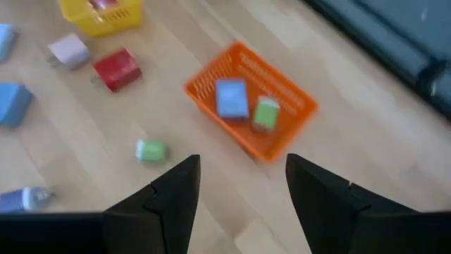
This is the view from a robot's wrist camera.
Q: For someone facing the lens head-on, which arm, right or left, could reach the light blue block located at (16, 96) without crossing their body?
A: Right
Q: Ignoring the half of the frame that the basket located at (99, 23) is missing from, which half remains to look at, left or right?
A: Left
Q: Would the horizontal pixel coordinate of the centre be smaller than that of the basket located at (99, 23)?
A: No
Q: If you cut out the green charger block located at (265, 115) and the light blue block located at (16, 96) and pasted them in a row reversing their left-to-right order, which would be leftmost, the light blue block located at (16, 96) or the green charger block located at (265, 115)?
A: The green charger block
